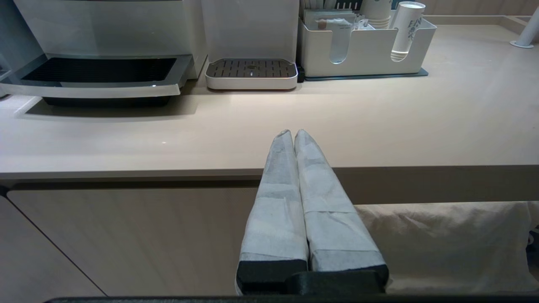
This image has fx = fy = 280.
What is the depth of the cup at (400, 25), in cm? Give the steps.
True span ~ 5.3 cm
Opposite edges: (391, 22), (415, 32)
Span in pixels = sqrt((415 - 391)**2 + (32 - 22)**2) = 26 px
Depth = focal length * true span / span in pixels = 280 * 5.3 / 26 = 57.1 cm
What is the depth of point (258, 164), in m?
0.40
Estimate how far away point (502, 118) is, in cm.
50.4
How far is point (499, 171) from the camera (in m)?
0.42
